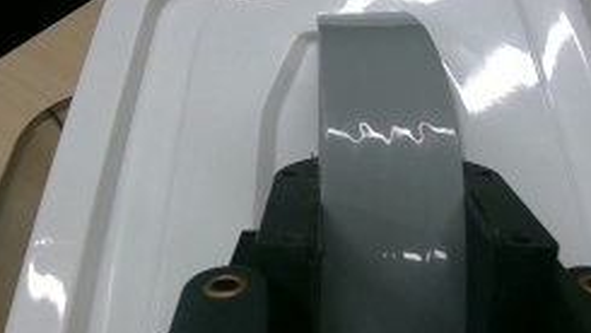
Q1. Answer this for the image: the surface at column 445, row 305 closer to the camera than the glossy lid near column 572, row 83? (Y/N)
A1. Y

